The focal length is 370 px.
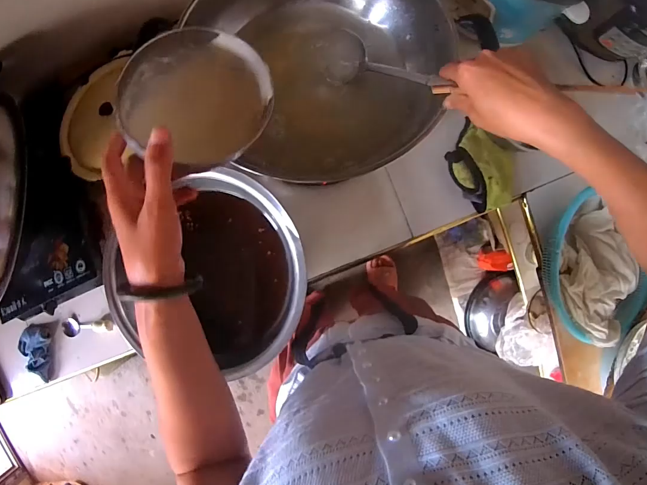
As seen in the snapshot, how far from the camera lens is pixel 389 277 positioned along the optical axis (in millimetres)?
1403

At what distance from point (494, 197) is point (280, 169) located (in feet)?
1.136

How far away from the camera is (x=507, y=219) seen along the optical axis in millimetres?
1014

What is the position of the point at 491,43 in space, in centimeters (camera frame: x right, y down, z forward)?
(19.4, -24.0, 35.5)

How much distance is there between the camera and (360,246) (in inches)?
23.09

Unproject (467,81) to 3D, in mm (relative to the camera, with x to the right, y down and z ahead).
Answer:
(123, -142, 280)

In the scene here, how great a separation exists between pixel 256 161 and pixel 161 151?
23.8cm

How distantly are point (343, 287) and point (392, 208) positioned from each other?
2.735 ft

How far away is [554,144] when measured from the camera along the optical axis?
236 millimetres

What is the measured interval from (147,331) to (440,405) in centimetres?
22.3

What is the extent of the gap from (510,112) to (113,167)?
0.320 meters

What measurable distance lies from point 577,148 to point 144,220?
323 mm

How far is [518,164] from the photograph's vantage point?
566 millimetres

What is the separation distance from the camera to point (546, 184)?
587 millimetres

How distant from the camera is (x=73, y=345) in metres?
0.575

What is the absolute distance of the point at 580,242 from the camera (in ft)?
1.737

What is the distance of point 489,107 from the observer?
270 mm

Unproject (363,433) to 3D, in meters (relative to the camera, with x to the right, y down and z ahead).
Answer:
(0.027, 0.134, 0.233)
